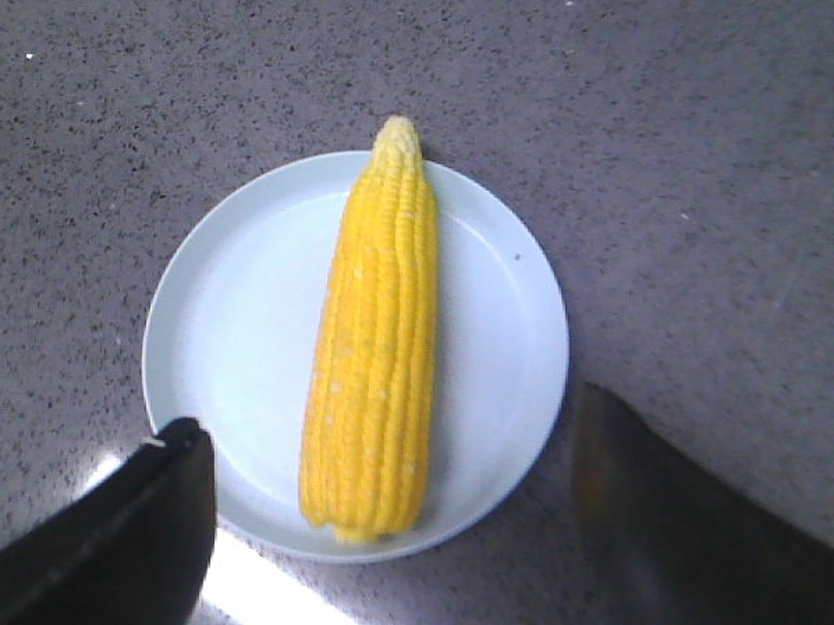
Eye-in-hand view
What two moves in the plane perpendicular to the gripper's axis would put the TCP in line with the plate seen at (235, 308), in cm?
7.5 centimeters left, 5.8 centimeters down
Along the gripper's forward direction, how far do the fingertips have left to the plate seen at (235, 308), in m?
0.200 meters
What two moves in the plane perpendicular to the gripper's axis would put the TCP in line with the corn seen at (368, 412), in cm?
1.0 centimeters left, 6.9 centimeters down
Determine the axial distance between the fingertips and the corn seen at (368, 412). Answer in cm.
12.7 centimeters
